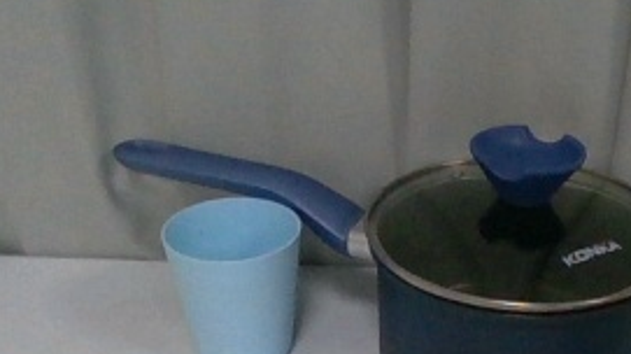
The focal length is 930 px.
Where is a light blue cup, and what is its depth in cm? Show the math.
Location: (245, 315)
Endpoints: (178, 286), (296, 286)
Size in pixels = 296 - 178 = 118 px
Physical size ≈ 6.5 cm
Depth = focal length * physical size / size in pixels = 930 * 6.5 / 118 = 51.2 cm
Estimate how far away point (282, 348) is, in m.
0.551
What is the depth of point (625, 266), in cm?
47.7
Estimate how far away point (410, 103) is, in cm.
56.3
